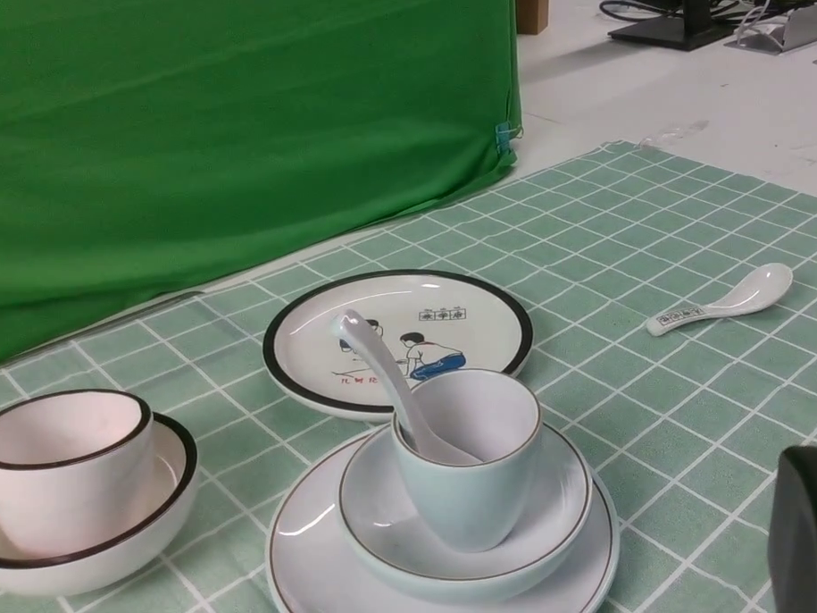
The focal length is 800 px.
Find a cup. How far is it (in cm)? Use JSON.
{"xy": [479, 408], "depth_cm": 41.9}
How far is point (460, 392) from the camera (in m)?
0.418
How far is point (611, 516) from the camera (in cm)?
43.3
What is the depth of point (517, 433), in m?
0.409
